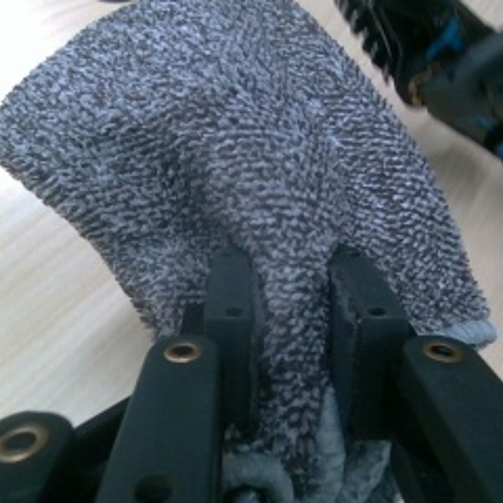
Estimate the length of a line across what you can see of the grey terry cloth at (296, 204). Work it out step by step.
Real span ≈ 7.7 cm
Edge pixels: (145, 321), (400, 126)
Span in pixels = sqrt((400 - 145)^2 + (321 - 126)^2) = 321 px
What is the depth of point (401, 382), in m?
0.070
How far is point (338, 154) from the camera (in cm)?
10.2
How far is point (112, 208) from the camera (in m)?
0.102
